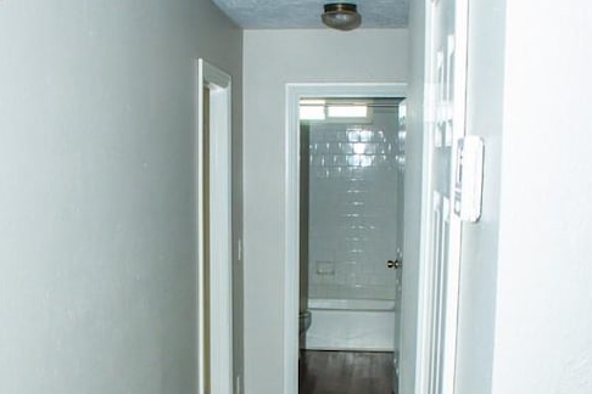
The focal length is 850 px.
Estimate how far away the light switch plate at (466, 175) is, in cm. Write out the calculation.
Edges: (470, 135), (466, 223)
True span ≈ 11.6 cm
Span in the image = √((470 − 466)² + (223 − 135)²) = 88 px
Distance from the camera = focal length × true span ÷ span in the image = 850 × 11.6 ÷ 88 = 112.0 cm
